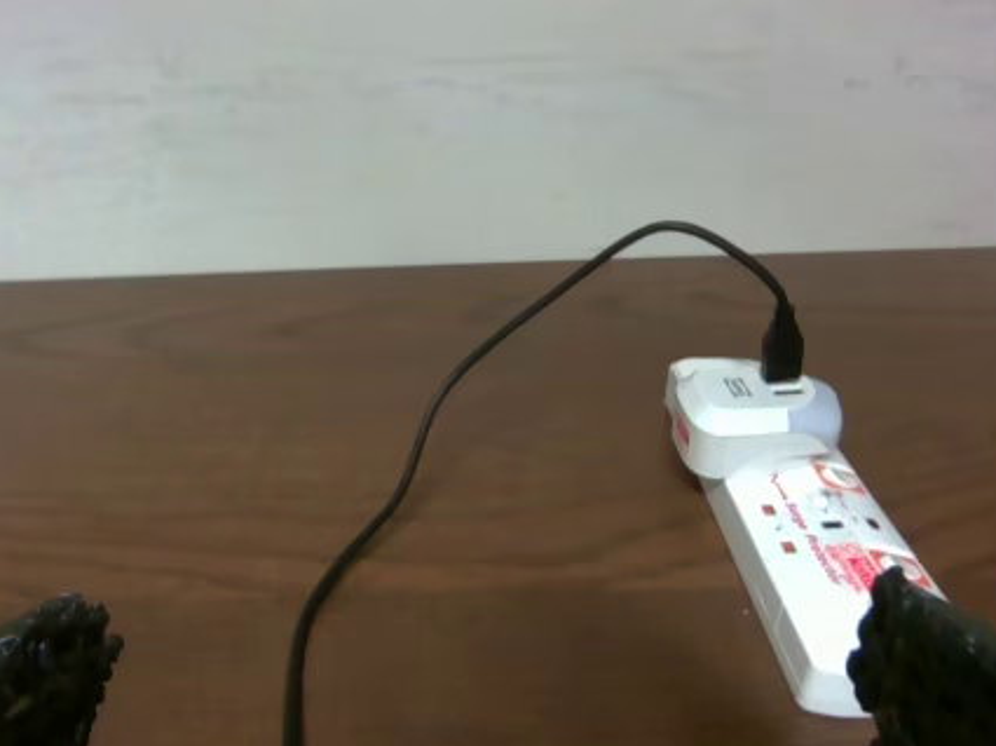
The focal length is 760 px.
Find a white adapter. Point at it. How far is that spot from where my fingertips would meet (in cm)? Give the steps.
Where the fingertips would meet: pixel (460, 660), depth ≈ 9.5 cm
White adapter: pixel (814, 540), depth ≈ 30.1 cm
Forward = object depth - fingertip depth = 30.1 - 9.5 = 20.6 cm
Right of the fingertips ≈ 14.0 cm
Down from the fingertips ≈ 2.9 cm
Straight-line distance = sqrt(forward^2 + right^2 + down^2) = sqrt(20.6^2 + 14.0^2 + 2.9^2) = 25.1 cm
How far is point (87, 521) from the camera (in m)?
0.37
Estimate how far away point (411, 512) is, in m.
0.36
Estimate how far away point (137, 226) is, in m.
0.60
